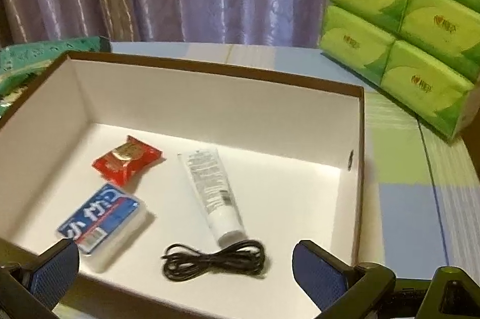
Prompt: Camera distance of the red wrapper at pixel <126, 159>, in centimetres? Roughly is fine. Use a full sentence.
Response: Relative to the camera, the red wrapper at pixel <126, 159> sits at a depth of 41 cm.

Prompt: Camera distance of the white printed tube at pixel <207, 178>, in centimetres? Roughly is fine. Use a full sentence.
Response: Relative to the camera, the white printed tube at pixel <207, 178> sits at a depth of 40 cm.

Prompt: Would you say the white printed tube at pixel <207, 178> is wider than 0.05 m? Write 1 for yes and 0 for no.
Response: 0

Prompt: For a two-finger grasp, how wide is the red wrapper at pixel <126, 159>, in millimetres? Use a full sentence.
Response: The span of the red wrapper at pixel <126, 159> from edge to edge is 37 mm.

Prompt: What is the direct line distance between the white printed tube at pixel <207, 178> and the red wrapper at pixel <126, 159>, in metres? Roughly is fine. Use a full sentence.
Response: The segment joining the white printed tube at pixel <207, 178> and the red wrapper at pixel <126, 159> has a length of 0.09 m.

